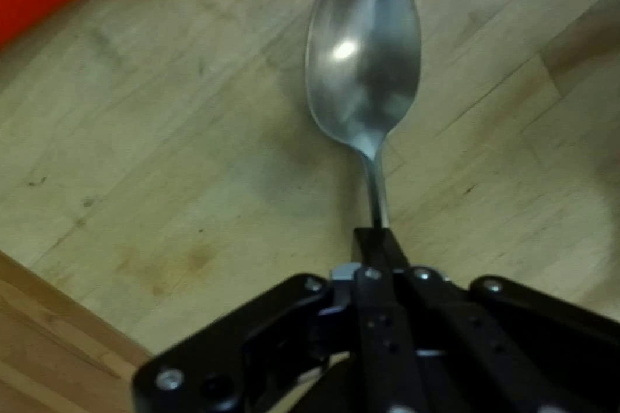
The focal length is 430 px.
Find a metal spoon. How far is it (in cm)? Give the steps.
Position in the image: (363, 48)
Endpoints: (312, 113), (405, 113)
Apparent size = 405 − 312 = 93 px
Physical size ≈ 3.3 cm
Depth = focal length × physical size / apparent size = 430 × 3.3 / 93 = 15.3 cm
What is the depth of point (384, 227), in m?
0.167
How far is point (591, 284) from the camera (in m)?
0.216
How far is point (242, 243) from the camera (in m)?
0.178
